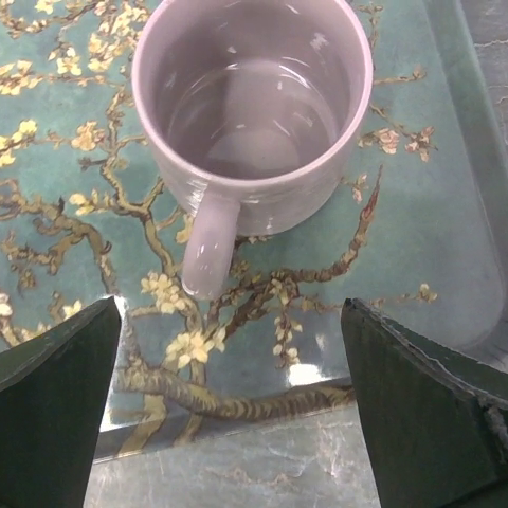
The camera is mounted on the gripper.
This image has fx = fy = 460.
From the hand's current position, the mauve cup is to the right.
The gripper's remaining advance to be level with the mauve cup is 16.1 cm.
